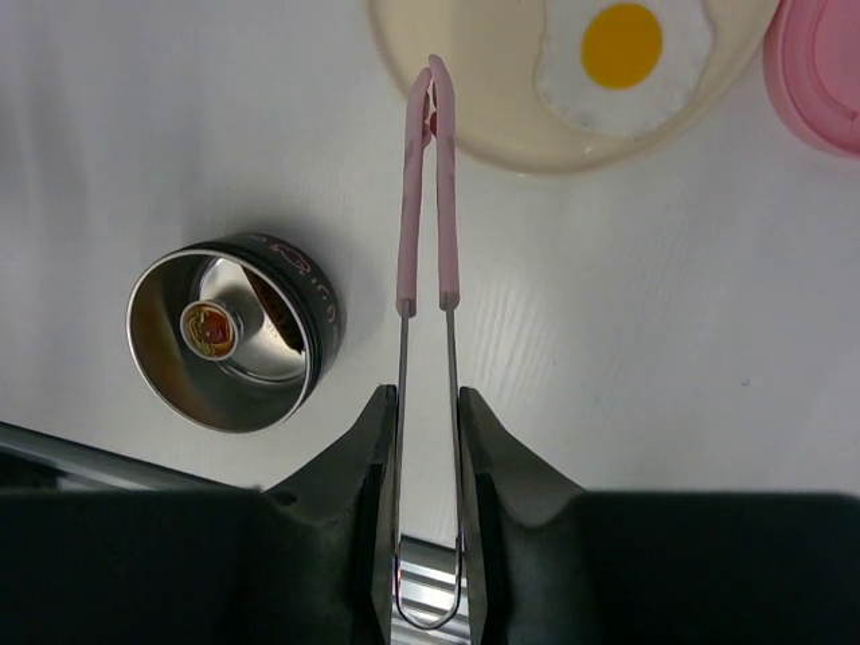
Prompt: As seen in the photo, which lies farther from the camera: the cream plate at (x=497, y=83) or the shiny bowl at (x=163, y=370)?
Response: The shiny bowl

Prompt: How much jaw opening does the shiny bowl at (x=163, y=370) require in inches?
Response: 4.5 in

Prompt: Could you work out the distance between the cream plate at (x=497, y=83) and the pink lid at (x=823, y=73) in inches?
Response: 6.5 in

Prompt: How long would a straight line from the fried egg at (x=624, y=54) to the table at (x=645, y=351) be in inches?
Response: 6.8 in

